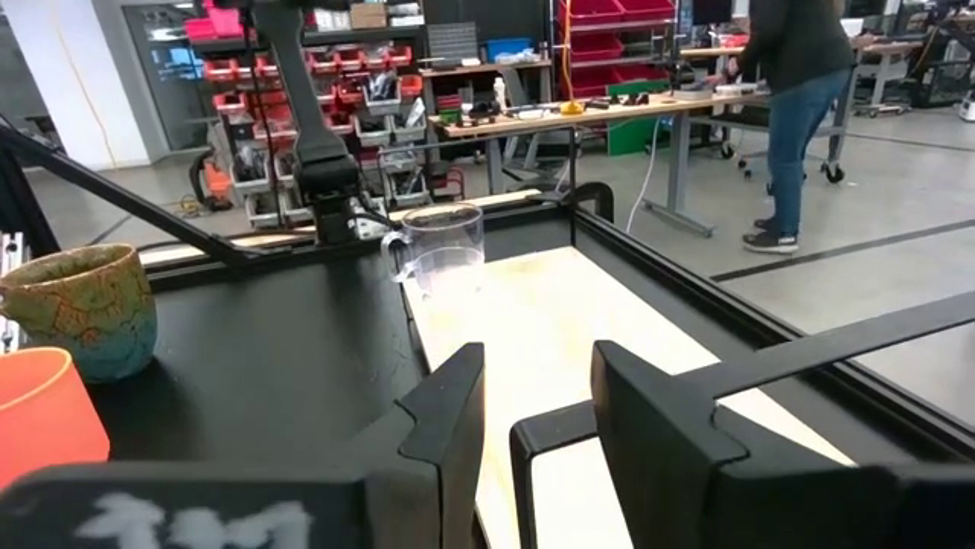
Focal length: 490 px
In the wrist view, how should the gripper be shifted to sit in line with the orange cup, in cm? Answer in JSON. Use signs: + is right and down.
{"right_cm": -30, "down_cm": 15}
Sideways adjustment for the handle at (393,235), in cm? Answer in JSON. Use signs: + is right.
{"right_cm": -10}
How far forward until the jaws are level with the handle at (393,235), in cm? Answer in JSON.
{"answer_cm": 32}
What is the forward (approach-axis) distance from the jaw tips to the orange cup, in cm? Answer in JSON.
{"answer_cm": 16}
